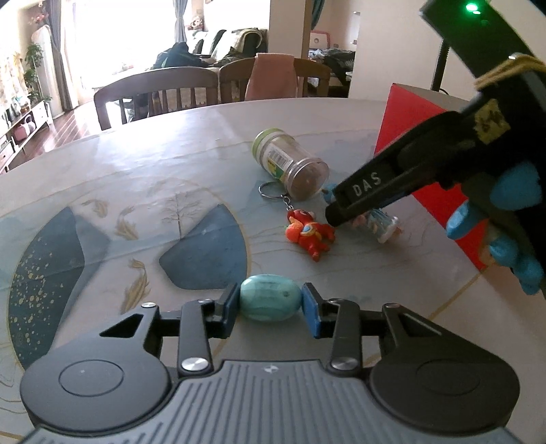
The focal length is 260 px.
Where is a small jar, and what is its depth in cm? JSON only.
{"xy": [302, 173], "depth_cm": 21.6}
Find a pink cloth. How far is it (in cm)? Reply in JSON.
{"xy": [273, 79], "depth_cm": 82.1}
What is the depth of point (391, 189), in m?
0.131
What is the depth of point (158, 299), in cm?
16.4
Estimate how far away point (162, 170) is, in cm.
27.6
